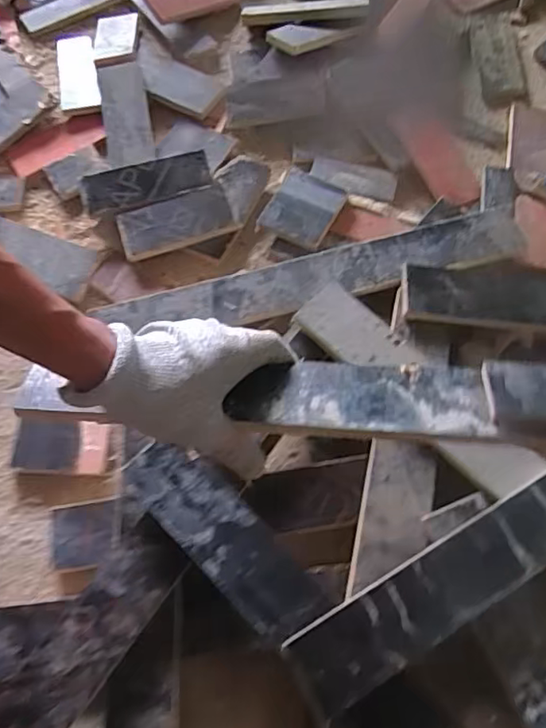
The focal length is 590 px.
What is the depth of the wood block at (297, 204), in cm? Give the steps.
Edge pixels: (319, 179), (282, 241)
Actual size ~ 9.2 cm
Size in the image = sqrt((319 - 282)**2 + (241 - 179)**2) = 72 px
Depth = focal length * actual size / size in the image = 590 * 9.2 / 72 = 75.4 cm
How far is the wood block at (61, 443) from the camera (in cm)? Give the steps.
Edge pixels: (13, 443), (110, 450)
Actual size ~ 10.5 cm
Size in the image = sqrt((110 - 13)**2 + (450 - 443)**2) = 97 px
Depth = focal length * actual size / size in the image = 590 * 10.5 / 97 = 63.9 cm
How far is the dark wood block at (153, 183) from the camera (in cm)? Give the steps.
Edge pixels: (82, 199), (209, 167)
Actual size ~ 16.9 cm
Size in the image = sqrt((209 - 82)**2 + (199 - 167)**2) = 131 px
Depth = focal length * actual size / size in the image = 590 * 16.9 / 131 = 76.1 cm
